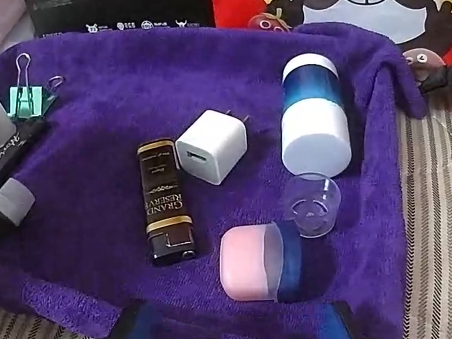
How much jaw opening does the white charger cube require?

3.1 cm

